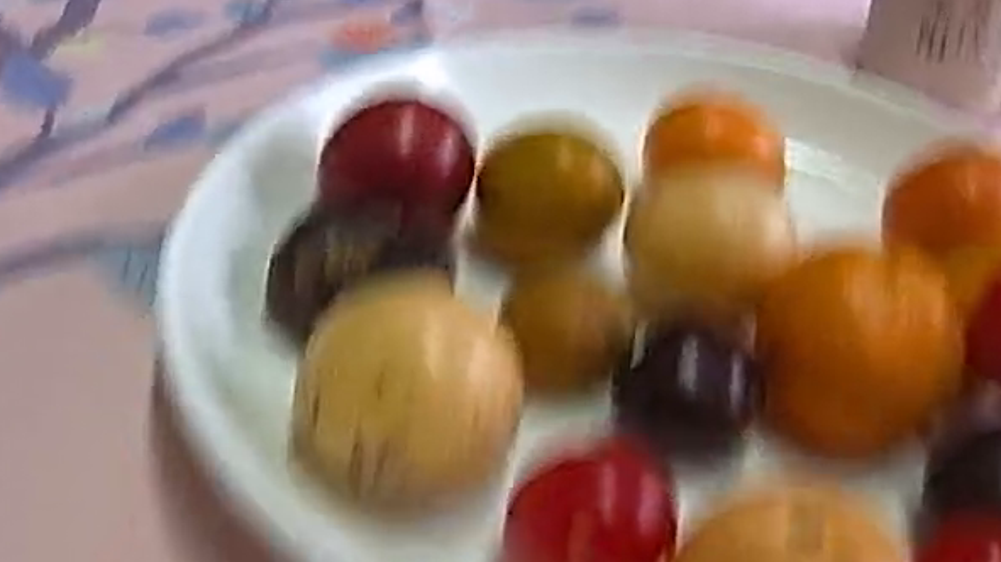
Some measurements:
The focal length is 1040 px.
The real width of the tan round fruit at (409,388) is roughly 1.5 inches.
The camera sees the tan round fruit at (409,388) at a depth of 6.9 inches.
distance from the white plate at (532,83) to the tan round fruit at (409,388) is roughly 6.5 inches
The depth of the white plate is 11.8 inches.
